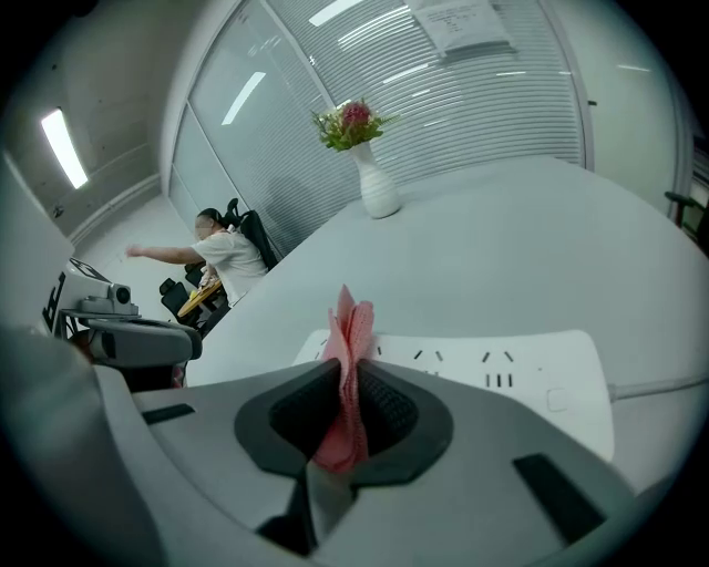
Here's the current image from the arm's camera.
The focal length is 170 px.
<question>Camera distance of the spot at pixel (249,175)?</question>
<answer>108.8 centimeters</answer>
<question>Can you tell how far the white vase @ (379,192) is from the camera?</question>
<answer>40.2 centimeters</answer>
<question>From this vantage point, how far off is the spot at pixel (400,338)?</question>
<answer>11.9 centimeters</answer>
<question>The spot at pixel (480,286) or the spot at pixel (309,209): which one is farther away from the camera?</question>
<answer>the spot at pixel (309,209)</answer>
<question>At what distance from the camera does the spot at pixel (456,301) appear?</question>
<answer>15.2 centimeters</answer>
